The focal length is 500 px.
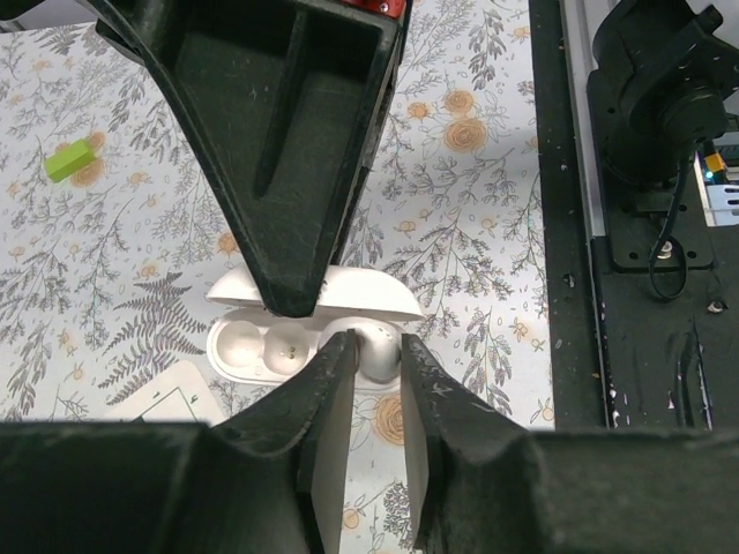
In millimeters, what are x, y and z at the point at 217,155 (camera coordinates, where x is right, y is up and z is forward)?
(-41, 33, 136)

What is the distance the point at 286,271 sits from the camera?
5.39 inches

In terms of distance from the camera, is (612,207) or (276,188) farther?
(612,207)

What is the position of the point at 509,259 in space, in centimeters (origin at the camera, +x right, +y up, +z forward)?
(11.3, 1.4, 39.8)

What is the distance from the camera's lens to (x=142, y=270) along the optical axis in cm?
47.2

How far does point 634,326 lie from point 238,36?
13.02 inches

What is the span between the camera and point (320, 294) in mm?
142

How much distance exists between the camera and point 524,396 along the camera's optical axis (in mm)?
352

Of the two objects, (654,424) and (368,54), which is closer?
(368,54)

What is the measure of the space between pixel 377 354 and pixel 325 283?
26mm

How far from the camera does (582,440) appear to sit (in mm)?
33

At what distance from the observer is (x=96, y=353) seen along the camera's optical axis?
1.458 feet

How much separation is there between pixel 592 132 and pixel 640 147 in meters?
0.078

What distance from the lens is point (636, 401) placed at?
333 millimetres

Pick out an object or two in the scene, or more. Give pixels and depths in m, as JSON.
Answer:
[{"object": "open case", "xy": [238, 347], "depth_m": 0.158}, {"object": "earbud", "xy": [378, 352], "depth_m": 0.147}]

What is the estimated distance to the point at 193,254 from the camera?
46.7cm

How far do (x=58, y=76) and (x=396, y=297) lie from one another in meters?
0.676

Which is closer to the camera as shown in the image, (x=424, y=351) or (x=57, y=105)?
(x=424, y=351)
